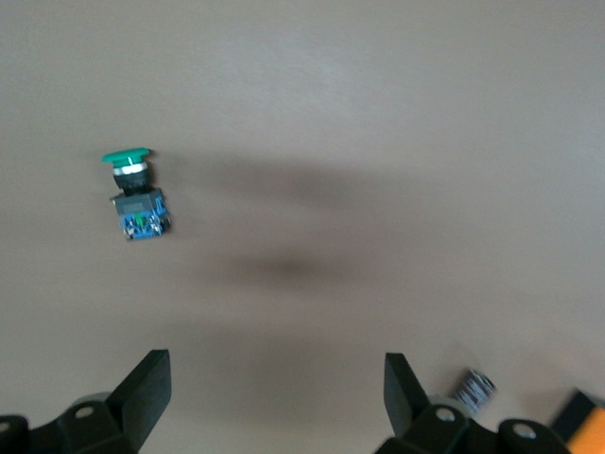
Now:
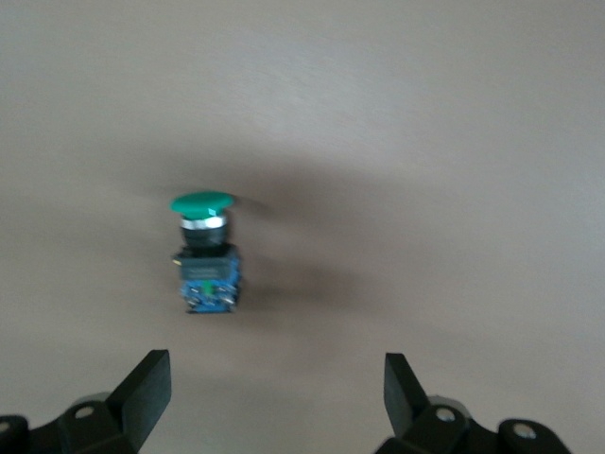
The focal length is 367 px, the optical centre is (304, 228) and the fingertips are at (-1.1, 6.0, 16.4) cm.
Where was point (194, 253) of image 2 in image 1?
[126, 194]
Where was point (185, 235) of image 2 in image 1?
[116, 181]
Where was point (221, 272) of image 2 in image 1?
[147, 205]
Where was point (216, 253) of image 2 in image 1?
[141, 191]
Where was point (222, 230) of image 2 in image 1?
[143, 173]
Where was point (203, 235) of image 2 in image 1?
[129, 179]
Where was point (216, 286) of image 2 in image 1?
[145, 217]
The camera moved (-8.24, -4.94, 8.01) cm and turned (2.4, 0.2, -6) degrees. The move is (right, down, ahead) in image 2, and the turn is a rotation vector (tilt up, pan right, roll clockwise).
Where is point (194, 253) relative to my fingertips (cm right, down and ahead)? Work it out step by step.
Same point in image 1: (126, 194)
Lens distortion: small
Corrected for the turn = (126, 194) rotated by (-2.4, -0.2, 6) degrees = (129, 191)
Parallax in x = 129 - 194 = -65 px
Pixels from centre = 129 - 304 = -175 px
Depth = (focal length * move right - pixels from centre * move ahead) / parallax = (367 * (-8.24) - (-175) * 8.01) / (-65) = (-3024.08 - (-1401.75)) / (-65) = -1622.33 / (-65) = 25.0 cm
Right of the camera = (x - centre x) * depth / focal length = (194 - 304) * 25.0 / 367 = -7.5 cm
Down from the camera = (y - centre y) * depth / focal length = (253 - 228) * 25.0 / 367 = 1.7 cm
Offset = (right, down, depth) - fingertips = (-7.5, 1.7, 25.0) - (-1.1, 6.0, 16.4) = (-6.4, -4.3, 8.6) cm
Would closing now pinch that exact spot? no
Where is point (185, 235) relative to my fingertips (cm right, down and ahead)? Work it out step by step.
Same point in image 1: (116, 181)
Lens distortion: small
Corrected for the turn = (116, 181) rotated by (-2.4, -0.2, 6) degrees = (121, 177)
Parallax in x = 121 - 185 = -64 px
Pixels from centre = 121 - 304 = -183 px
Depth = (focal length * move right - pixels from centre * move ahead) / parallax = (367 * (-8.24) - (-183) * 8.01) / (-64) = (-3024.08 - (-1465.83)) / (-64) = -1558.25 / (-64) = 24.3 cm
Right of the camera = (x - centre x) * depth / focal length = (185 - 304) * 24.3 / 367 = -7.9 cm
Down from the camera = (y - centre y) * depth / focal length = (235 - 228) * 24.3 / 367 = 0.5 cm
Offset = (right, down, depth) - fingertips = (-7.9, 0.5, 24.3) - (-1.1, 6.0, 16.4) = (-6.8, -5.5, 7.9) cm
Would closing now pinch that exact spot? no
